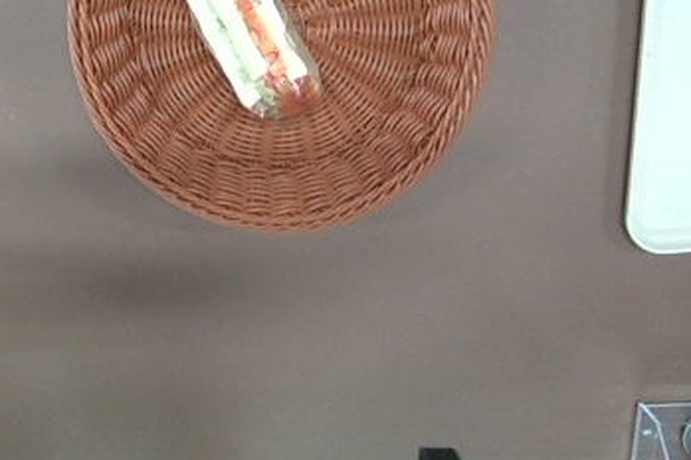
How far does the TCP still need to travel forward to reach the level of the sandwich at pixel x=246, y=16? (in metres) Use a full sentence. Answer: To be level with the sandwich at pixel x=246, y=16, the gripper must still advance 0.345 m.
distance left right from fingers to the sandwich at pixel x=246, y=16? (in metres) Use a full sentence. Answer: Taken left-right from the claw, the sandwich at pixel x=246, y=16 is located 0.009 m right.
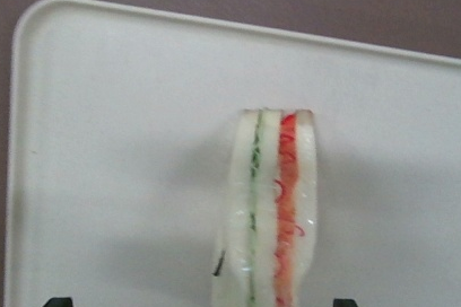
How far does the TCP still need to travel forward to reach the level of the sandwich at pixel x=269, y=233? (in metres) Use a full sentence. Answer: To be level with the sandwich at pixel x=269, y=233, the gripper must still advance 0.109 m.
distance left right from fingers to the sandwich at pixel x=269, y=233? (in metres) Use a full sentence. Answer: Taken left-right from the claw, the sandwich at pixel x=269, y=233 is located 0.032 m right.
